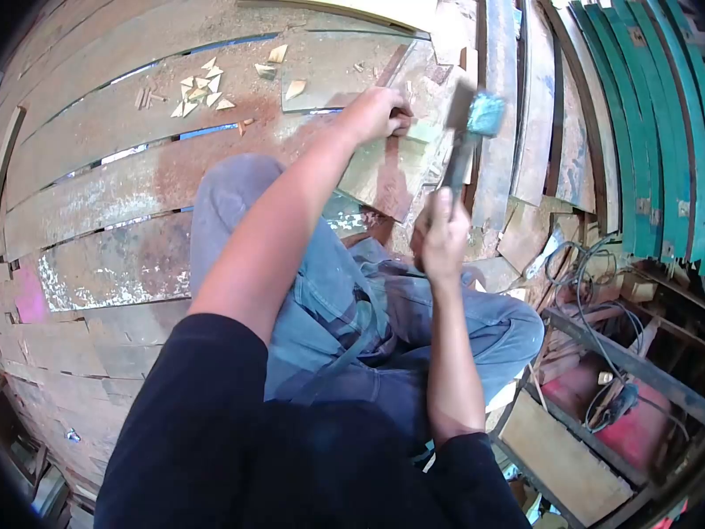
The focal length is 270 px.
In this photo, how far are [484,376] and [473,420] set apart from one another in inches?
5.13

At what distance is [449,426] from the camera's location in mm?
297

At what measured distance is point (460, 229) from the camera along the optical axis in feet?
1.00

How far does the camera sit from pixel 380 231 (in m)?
0.54

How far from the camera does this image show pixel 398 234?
1.776 feet

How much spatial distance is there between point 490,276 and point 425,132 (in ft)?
1.36

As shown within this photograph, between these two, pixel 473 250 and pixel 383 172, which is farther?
pixel 473 250

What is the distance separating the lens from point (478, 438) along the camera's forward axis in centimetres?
27.4

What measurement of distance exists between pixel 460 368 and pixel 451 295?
0.326ft

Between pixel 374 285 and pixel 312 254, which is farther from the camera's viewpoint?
pixel 374 285

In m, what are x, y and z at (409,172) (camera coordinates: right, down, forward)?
(0.100, -0.163, 0.449)

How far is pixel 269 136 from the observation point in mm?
438

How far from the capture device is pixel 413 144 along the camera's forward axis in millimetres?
432

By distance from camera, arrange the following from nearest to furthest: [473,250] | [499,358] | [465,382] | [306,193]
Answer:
[306,193] → [465,382] → [499,358] → [473,250]

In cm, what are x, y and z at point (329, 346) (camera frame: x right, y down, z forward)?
(-3.0, 10.5, 33.6)

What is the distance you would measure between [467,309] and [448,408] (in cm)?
18.1

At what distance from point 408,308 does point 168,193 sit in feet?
1.67

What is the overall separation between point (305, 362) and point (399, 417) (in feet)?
0.56

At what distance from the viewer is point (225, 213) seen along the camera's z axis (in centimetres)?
25.2

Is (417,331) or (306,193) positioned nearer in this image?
(306,193)

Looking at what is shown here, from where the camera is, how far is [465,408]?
0.30 m

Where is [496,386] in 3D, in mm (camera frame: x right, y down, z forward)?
(257, 222, 401)

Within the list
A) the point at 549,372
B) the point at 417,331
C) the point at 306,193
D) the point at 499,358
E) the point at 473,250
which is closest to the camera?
the point at 306,193
